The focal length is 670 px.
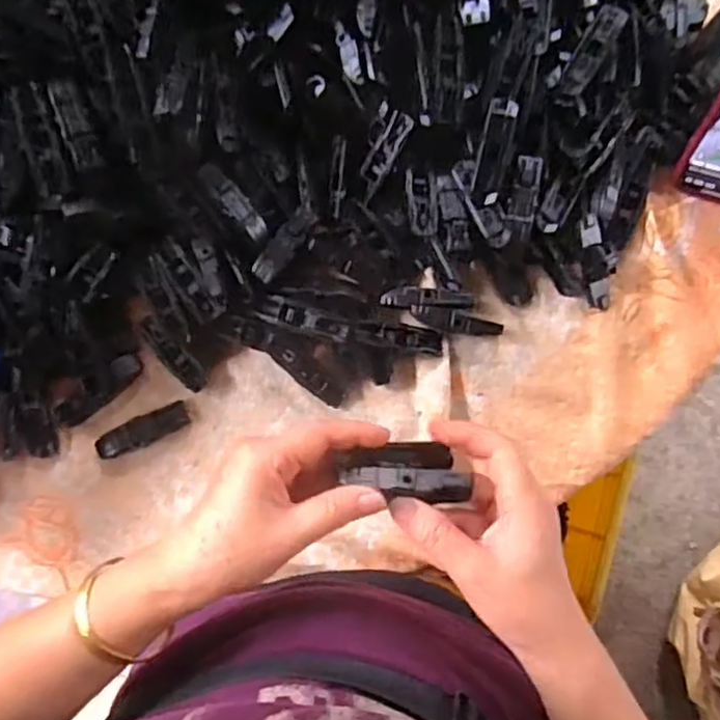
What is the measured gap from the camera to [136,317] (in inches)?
20.83

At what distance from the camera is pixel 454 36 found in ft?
1.586

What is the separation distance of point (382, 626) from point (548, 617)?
0.093m

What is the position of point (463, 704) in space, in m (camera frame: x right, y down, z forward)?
(0.053, 0.176, 0.336)

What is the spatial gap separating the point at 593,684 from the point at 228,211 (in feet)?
1.263

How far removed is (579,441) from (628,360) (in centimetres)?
7.5

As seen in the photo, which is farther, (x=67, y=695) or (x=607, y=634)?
(x=607, y=634)

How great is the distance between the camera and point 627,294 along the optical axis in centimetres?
54.0

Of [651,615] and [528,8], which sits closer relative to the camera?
[528,8]

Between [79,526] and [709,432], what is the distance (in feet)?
3.794

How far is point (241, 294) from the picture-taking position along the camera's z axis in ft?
1.681

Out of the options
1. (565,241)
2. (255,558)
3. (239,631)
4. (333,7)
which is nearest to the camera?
(255,558)

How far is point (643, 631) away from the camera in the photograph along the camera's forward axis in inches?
48.21

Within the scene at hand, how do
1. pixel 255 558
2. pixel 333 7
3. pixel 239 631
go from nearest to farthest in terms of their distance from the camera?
1. pixel 255 558
2. pixel 239 631
3. pixel 333 7

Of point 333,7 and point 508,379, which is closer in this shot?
point 333,7

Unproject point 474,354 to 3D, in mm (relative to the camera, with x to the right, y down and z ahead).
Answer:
(91, -4, 533)

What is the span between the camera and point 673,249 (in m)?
0.539

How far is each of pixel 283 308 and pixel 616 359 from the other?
26.4 cm

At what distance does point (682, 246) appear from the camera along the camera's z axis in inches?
21.22

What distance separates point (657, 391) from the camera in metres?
0.529

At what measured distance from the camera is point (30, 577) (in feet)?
1.647

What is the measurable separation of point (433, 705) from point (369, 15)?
431mm

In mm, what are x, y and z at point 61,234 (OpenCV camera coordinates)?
(-218, -91, 493)
